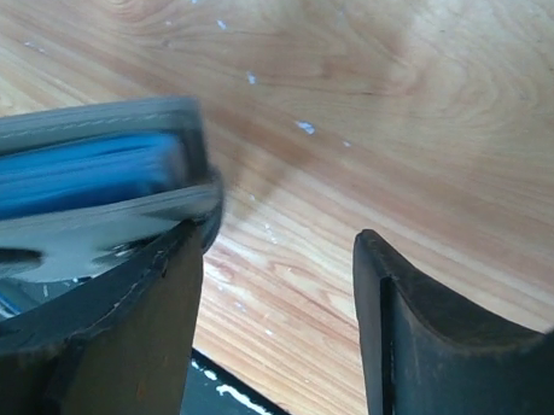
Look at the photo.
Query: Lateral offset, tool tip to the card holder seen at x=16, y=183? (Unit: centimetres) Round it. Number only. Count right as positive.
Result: -5
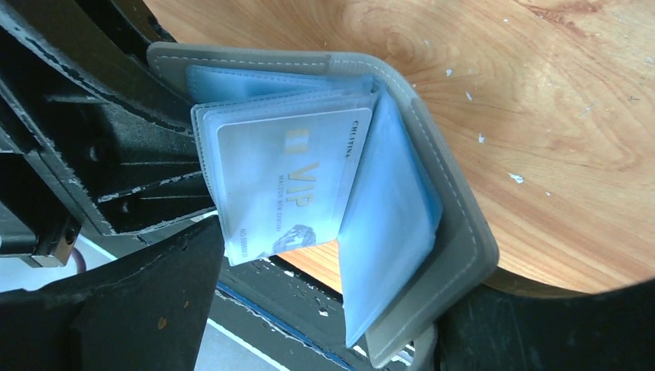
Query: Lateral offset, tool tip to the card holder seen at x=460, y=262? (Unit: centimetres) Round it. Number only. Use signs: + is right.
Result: +4
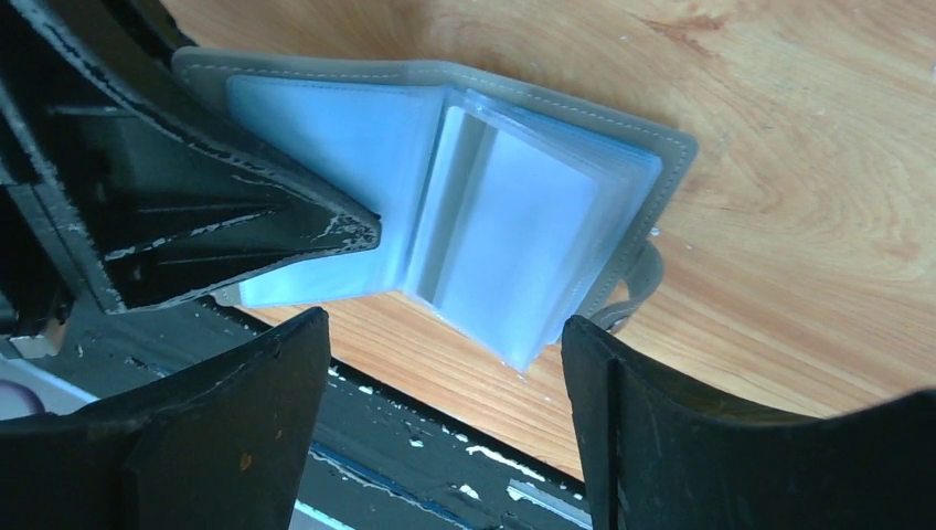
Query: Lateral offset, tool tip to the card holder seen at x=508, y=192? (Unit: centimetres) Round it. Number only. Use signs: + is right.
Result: +2
